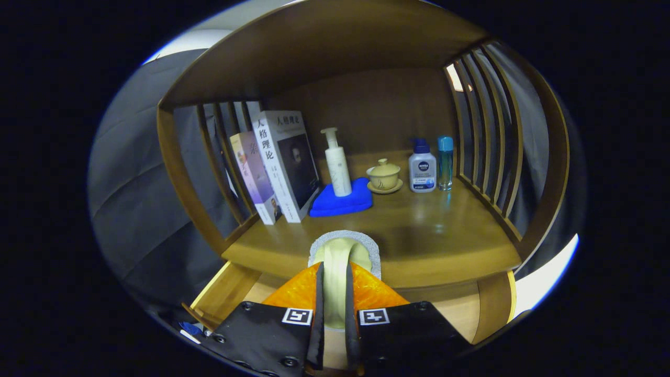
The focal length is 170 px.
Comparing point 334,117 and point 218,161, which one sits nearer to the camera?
point 218,161

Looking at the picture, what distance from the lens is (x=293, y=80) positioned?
338 mm

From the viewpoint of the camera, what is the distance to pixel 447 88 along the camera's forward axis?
287mm

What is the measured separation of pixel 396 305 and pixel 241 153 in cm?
36.5

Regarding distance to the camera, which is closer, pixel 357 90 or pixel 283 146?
pixel 283 146

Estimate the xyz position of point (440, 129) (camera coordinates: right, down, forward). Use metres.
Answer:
(0.263, -0.199, 0.361)

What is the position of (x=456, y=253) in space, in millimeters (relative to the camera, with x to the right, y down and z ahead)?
(165, 95, 188)

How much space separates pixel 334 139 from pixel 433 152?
261mm

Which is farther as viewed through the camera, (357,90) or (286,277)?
(357,90)

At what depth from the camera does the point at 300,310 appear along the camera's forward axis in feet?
0.213

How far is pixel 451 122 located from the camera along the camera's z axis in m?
0.340

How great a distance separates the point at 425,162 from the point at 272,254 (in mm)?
371

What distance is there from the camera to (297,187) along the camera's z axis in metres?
0.363

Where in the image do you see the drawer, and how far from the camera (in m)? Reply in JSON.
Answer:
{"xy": [222, 293], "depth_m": 0.232}

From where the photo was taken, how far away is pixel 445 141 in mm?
297

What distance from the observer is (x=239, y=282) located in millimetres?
284

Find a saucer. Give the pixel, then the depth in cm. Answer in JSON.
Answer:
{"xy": [389, 191], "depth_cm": 38.7}

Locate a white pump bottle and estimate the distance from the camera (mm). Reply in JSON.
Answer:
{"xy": [337, 165], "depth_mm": 380}

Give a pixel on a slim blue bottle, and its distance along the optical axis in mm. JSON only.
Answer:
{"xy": [446, 163], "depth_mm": 324}

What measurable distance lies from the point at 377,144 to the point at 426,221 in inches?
10.55

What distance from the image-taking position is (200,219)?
0.253 meters

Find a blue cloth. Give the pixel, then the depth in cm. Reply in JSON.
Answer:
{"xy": [345, 203], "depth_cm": 36.2}

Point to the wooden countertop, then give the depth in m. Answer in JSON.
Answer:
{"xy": [434, 235], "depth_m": 0.237}
